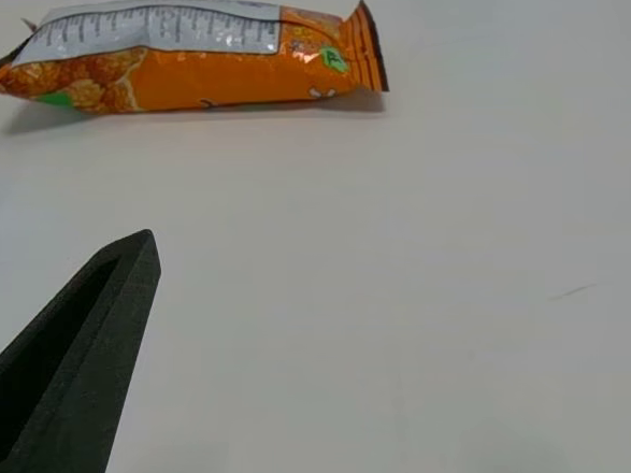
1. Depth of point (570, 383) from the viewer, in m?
Roughly 0.242 m.
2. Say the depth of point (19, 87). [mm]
Roughly 398 mm from the viewpoint.
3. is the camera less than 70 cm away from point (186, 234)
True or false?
True.
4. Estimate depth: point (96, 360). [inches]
About 3.9 in.
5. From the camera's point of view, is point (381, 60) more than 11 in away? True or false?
True.
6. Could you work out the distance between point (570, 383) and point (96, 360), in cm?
Looks like 19.2 cm.
